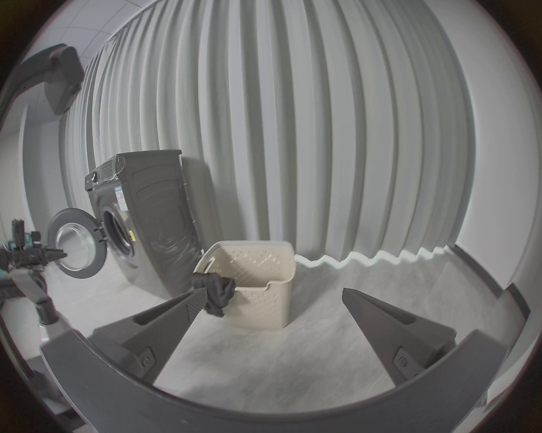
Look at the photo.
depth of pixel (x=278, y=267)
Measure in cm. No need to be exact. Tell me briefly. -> That's 72 cm.
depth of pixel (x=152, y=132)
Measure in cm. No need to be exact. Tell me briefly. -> That's 85 cm.
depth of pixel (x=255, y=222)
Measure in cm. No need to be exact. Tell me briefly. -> That's 96 cm.
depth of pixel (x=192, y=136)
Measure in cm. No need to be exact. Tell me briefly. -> That's 83 cm.
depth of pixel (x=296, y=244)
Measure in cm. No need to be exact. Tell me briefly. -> That's 105 cm.
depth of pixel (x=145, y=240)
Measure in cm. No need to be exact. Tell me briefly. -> That's 54 cm.
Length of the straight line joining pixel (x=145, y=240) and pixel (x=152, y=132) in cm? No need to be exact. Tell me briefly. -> 90 cm or so.
